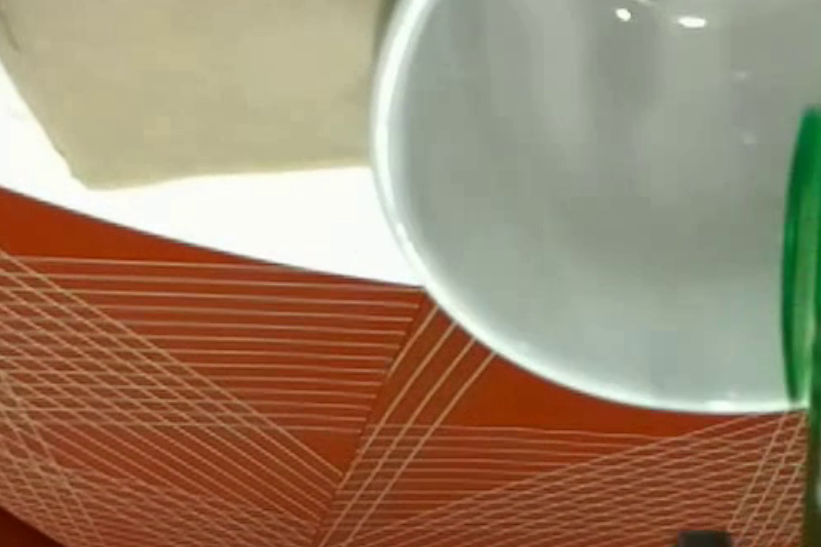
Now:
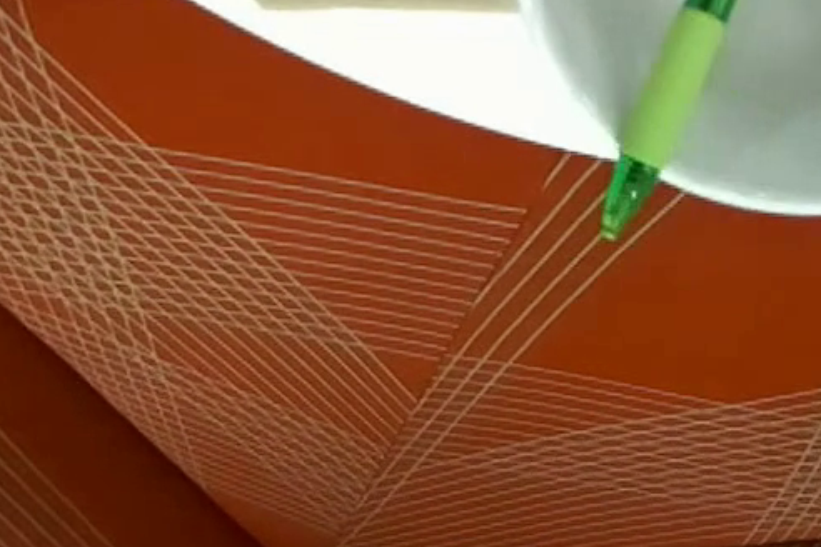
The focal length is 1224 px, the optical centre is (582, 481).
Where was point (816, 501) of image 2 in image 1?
[773, 517]
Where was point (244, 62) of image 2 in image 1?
hidden
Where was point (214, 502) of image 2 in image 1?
out of view
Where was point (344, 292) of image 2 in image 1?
[249, 377]
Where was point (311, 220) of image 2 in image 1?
[201, 310]
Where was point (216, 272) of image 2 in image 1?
[106, 374]
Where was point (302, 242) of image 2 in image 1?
[196, 333]
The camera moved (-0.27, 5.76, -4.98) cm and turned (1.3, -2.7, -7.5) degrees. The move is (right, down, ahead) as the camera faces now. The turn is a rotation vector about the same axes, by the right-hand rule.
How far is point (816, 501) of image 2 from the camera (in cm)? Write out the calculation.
Same point in image 1: (773, 517)
Lens distortion: small
Corrected for the turn = (773, 517) rotated by (-1.3, 2.7, 7.5) degrees = (824, 574)
Disparity in y = 574 − 501 = 73 px
Pixels from centre = 574 − 481 = 93 px
Depth = (focal length × move down − pixels from centre × move ahead) / disparity = (1224 × 5.76 − 93 × (-4.98)) / 73 = (7050.24 − (-463.14)) / 73 = 7513.38 / 73 = 102.9 cm
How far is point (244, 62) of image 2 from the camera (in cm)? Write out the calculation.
Same point in image 1: hidden, so can't triangulate
Depth ≈ 70.5 cm
